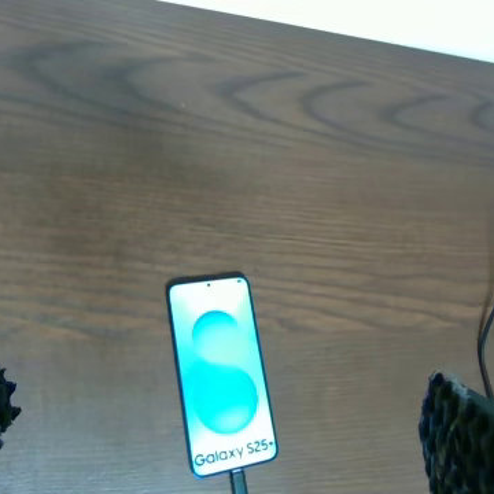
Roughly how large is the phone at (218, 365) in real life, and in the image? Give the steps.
Real size: about 15.8 cm
Endpoints: (204, 277), (235, 468)
Size in the image = sqrt((235 - 204)^2 + (468 - 277)^2) = 193 px
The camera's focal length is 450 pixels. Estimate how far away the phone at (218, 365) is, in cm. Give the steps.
Depth = focal length * real size / size in the image = 450 * 15.8 / 193 = 36.8 cm
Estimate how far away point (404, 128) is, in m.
0.521
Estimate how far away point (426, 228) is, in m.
0.489
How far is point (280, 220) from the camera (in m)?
0.440
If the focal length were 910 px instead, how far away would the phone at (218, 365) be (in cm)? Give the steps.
Depth = focal length * real size / size in the image = 910 * 15.8 / 193 = 74.5 cm
